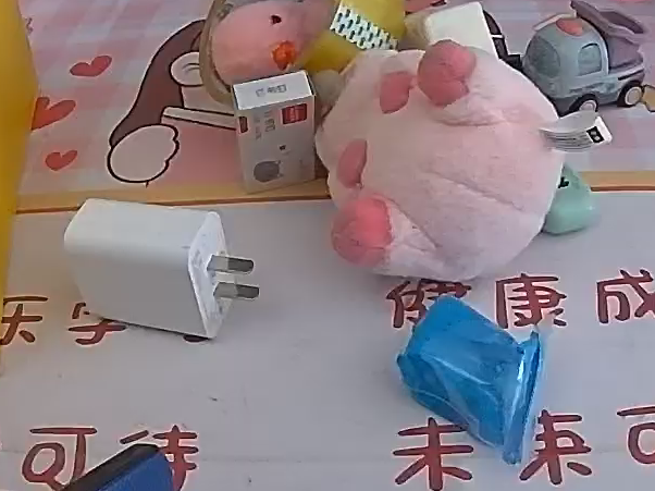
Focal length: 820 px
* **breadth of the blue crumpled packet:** 4.6 cm
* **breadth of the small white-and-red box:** 3.1 cm
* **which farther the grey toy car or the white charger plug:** The grey toy car
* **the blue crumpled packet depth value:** 24.4 cm
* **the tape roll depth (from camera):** 34.1 cm
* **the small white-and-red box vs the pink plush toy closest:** The pink plush toy
